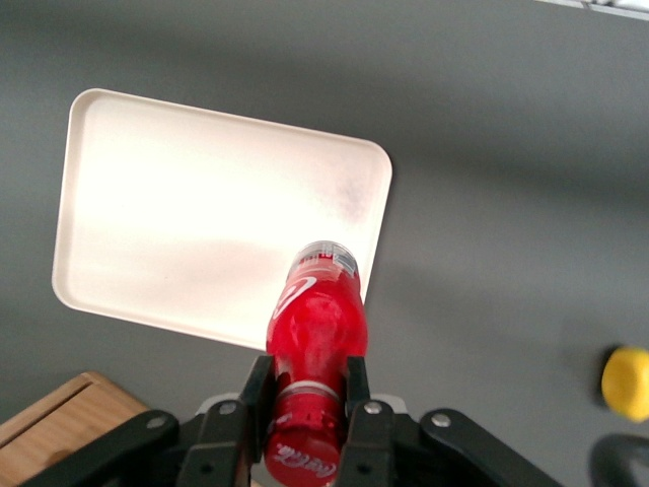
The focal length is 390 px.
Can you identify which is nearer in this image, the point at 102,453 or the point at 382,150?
the point at 102,453

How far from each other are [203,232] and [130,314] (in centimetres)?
14.2

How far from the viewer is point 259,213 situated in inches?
18.26

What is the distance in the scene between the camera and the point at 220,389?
498 millimetres

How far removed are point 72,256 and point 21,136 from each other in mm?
153

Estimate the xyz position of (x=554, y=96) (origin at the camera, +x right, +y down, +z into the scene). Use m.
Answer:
(0.253, -0.165, 0.435)

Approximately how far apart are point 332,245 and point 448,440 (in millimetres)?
173

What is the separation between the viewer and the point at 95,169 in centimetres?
46.5

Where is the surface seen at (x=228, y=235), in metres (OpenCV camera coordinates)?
(-0.121, -0.010, 0.469)

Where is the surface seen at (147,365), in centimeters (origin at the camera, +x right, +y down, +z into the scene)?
(-23.3, 15.6, 49.7)

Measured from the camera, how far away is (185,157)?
45.9cm

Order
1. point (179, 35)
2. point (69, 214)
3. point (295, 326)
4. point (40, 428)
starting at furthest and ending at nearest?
point (69, 214) → point (179, 35) → point (40, 428) → point (295, 326)

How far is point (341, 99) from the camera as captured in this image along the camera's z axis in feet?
1.456

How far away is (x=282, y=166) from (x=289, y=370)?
0.342 metres

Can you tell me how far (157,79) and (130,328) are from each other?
0.999 ft

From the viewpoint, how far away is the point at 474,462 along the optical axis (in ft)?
0.280

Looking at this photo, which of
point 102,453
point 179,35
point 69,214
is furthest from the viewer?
point 69,214

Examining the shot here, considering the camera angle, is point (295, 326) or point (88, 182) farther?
point (88, 182)

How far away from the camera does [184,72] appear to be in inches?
17.57

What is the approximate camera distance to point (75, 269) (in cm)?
48.3

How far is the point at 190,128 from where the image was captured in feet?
1.490

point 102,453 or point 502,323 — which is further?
point 502,323

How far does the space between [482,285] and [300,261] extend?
311mm
